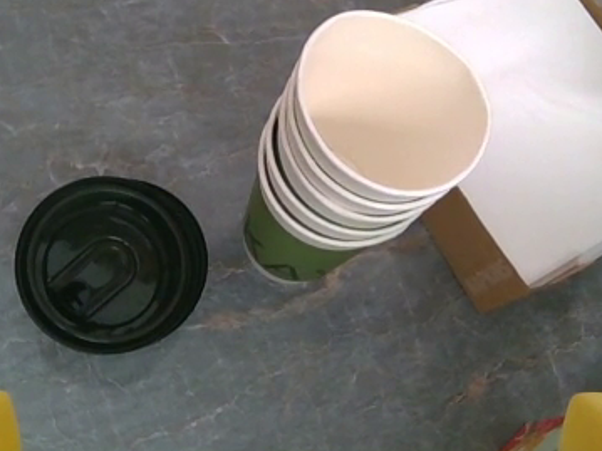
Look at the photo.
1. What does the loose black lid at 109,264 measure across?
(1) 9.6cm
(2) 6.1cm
1
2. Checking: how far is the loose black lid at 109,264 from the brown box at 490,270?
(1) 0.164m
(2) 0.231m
2
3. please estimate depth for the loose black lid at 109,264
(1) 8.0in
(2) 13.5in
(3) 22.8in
2
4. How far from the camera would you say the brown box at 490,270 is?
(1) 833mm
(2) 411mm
2
